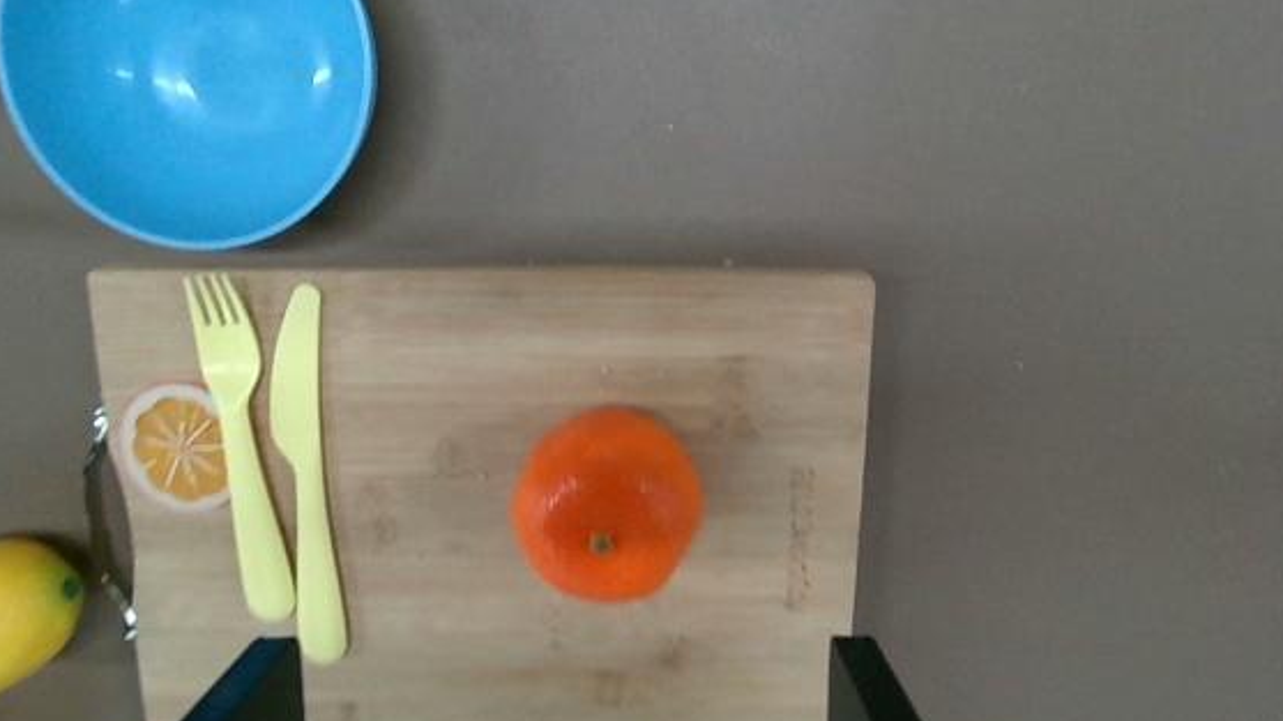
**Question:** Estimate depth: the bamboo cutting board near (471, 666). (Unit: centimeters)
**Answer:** 40.8 cm

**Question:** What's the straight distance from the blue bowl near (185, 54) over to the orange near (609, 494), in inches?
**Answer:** 9.5 in

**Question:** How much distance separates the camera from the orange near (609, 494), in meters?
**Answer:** 0.330 m

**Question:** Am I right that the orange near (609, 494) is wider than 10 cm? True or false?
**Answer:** false

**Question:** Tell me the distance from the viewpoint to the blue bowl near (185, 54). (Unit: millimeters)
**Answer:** 353 mm

